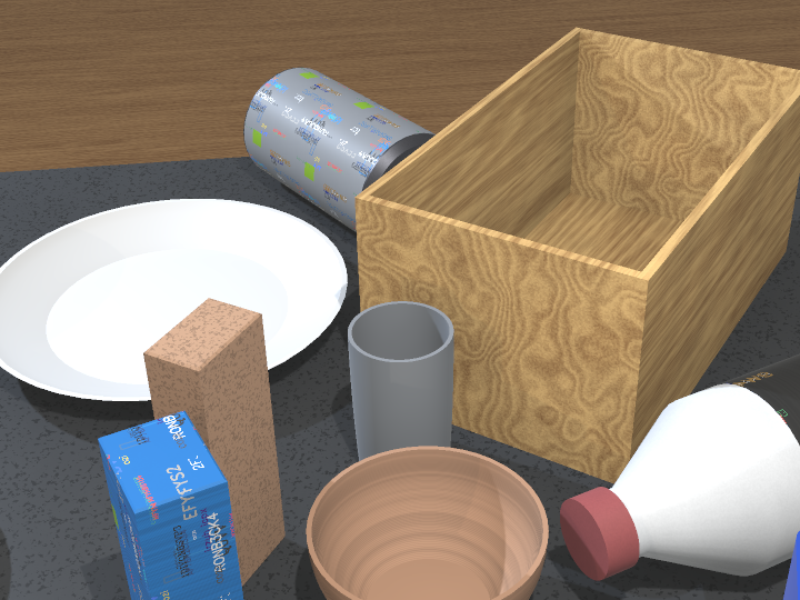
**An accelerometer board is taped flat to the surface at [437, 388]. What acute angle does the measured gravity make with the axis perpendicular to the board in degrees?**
89 deg

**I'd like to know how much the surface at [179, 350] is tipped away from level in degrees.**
0 deg

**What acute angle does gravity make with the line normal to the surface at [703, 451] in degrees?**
32 deg

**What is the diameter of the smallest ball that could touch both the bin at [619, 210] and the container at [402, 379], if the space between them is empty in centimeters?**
1cm

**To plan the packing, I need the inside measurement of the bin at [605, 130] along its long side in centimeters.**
20cm

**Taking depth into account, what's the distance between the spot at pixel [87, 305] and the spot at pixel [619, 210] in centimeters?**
29cm

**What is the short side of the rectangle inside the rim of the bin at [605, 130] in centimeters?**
12cm

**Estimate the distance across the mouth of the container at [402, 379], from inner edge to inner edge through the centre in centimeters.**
4cm

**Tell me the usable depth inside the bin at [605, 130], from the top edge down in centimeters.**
10cm

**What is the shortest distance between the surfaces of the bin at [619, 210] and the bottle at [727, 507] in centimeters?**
1cm

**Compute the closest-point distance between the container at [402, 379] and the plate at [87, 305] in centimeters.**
5cm

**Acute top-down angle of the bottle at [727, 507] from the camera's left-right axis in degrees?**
27 deg

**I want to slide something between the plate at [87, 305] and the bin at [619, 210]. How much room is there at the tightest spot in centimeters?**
3cm

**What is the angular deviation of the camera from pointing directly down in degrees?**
56 deg

